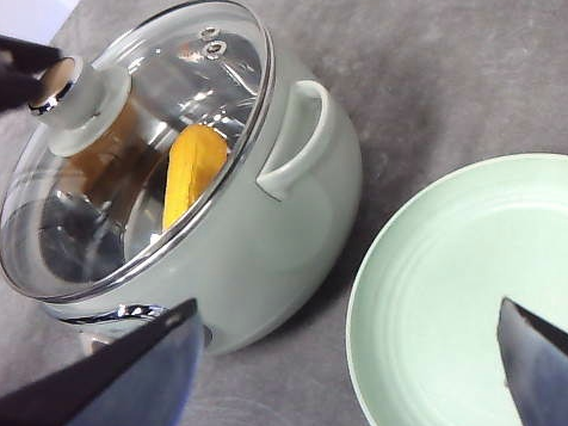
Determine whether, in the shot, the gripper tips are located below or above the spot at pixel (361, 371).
above

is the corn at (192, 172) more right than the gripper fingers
no

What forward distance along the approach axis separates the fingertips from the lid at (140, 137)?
approx. 0.32 m

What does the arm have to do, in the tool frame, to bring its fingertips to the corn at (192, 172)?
left: 0.12 m, down: 0.05 m, forward: 0.27 m

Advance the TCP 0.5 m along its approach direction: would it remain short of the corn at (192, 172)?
no

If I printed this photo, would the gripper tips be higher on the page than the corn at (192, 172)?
no

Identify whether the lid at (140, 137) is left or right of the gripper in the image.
left

